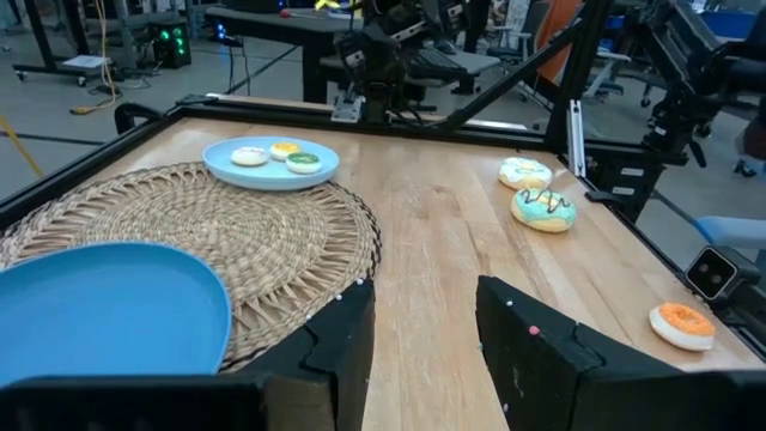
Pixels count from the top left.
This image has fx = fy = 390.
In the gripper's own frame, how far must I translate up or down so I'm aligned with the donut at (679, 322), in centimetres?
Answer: For the arm to point straight at the donut at (679, 322), its up/down shift in the gripper frame is 14.7 cm down.
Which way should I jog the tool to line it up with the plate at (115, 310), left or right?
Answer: The plate at (115, 310)? left.
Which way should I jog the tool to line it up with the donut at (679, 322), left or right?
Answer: The donut at (679, 322)? right.
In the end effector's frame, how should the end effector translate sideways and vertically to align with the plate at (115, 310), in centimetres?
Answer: Move the gripper 21.5 cm left and 10.8 cm down.
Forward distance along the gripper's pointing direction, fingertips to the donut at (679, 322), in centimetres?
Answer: Approx. 19.4 cm.
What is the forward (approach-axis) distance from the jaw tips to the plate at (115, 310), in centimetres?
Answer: Estimated 15.1 cm.
